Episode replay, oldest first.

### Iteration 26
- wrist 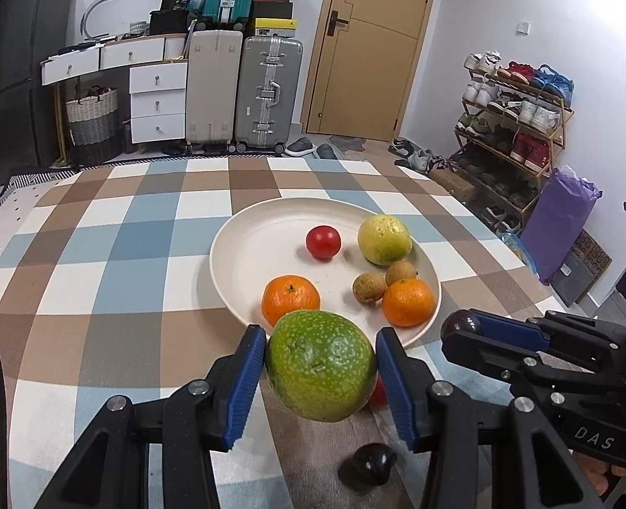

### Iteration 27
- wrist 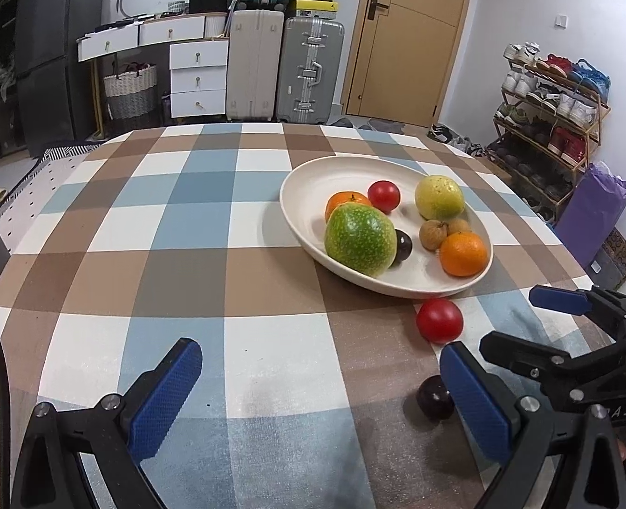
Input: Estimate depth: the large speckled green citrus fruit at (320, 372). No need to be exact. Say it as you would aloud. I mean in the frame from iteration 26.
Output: Four inches.
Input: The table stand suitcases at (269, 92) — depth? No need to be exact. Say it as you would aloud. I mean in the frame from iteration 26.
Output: Sixty-one inches.

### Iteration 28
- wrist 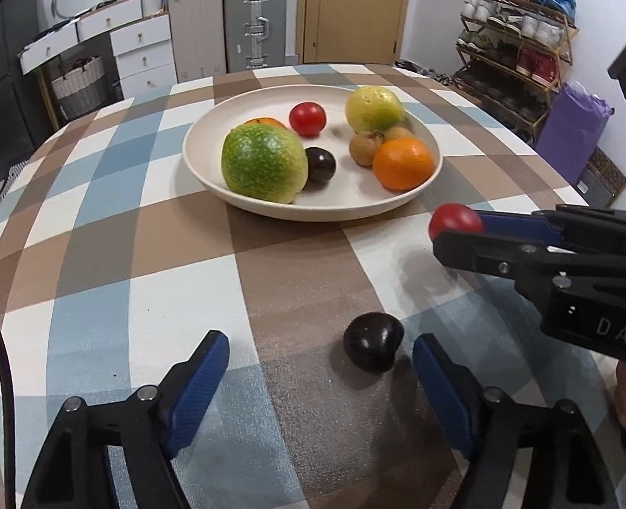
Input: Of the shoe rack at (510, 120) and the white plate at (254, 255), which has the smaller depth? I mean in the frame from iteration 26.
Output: The white plate.
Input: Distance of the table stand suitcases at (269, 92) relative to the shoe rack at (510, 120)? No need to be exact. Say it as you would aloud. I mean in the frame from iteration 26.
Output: Fifty-seven inches.
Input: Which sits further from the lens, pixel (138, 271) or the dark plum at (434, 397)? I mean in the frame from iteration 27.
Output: Pixel (138, 271).
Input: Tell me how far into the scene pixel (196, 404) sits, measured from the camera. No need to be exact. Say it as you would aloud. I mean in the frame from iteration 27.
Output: Five inches.
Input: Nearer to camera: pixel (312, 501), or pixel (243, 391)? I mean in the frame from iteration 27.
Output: Pixel (312, 501).
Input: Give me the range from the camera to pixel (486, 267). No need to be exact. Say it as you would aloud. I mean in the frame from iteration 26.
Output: Thirteen inches.
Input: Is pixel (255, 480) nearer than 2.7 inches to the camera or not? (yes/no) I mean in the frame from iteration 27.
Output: No.
